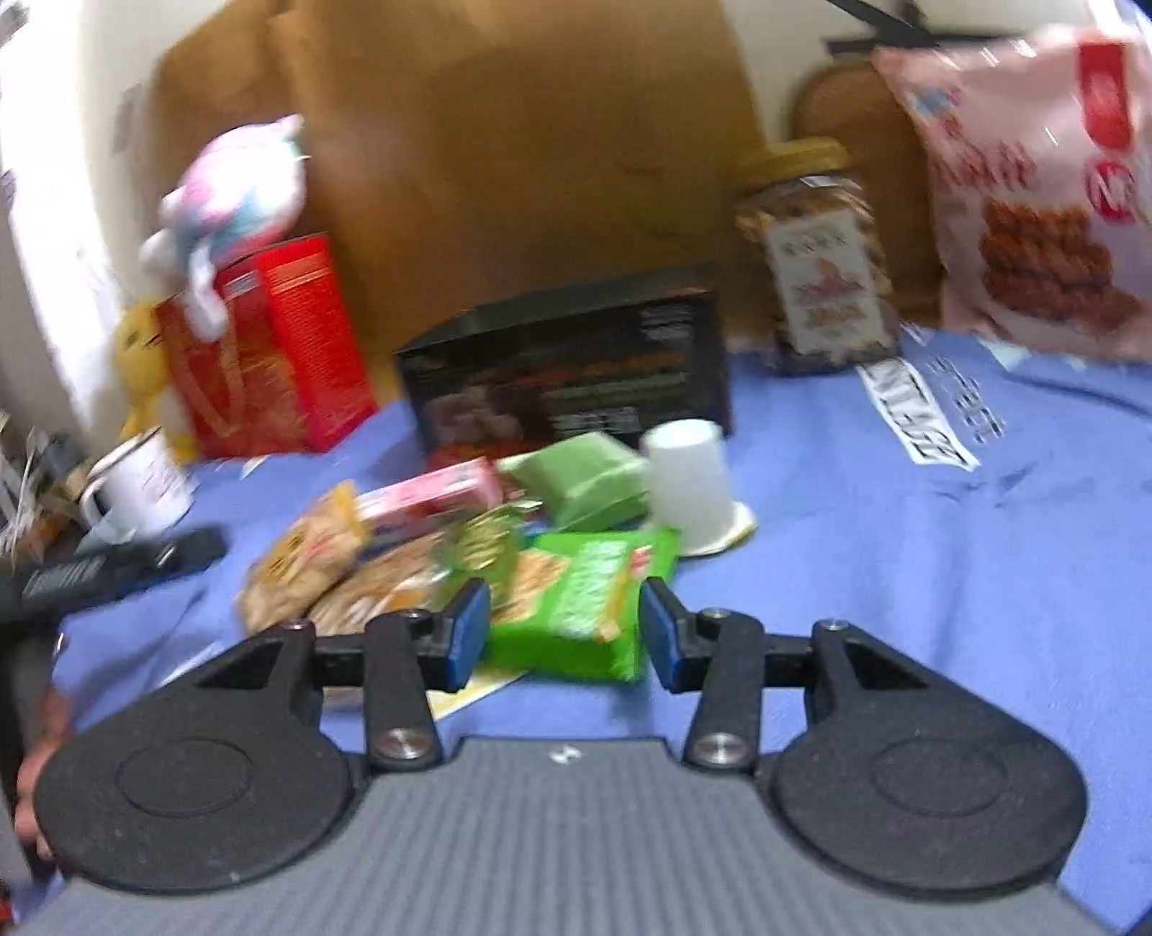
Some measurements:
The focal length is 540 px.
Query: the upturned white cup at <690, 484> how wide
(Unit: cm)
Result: 3.3 cm
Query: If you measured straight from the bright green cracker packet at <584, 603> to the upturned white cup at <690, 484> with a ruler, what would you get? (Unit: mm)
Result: 66 mm
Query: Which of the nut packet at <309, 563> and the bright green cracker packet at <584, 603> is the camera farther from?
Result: The nut packet
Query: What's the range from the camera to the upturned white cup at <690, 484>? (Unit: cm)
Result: 20.8 cm
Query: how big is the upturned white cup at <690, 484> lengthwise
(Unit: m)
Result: 0.056 m
